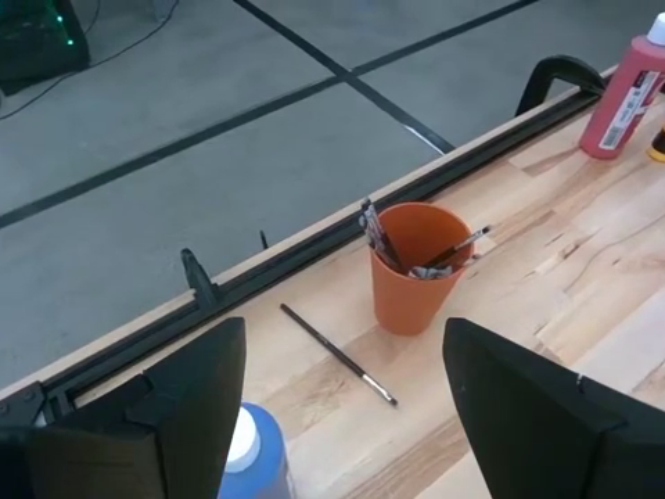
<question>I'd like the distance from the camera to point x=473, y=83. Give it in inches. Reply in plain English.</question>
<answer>From where the picture was taken, point x=473, y=83 is about 90.0 inches away.</answer>
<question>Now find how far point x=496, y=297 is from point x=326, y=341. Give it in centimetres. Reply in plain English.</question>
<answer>Point x=326, y=341 and point x=496, y=297 are 17.6 centimetres apart.</answer>
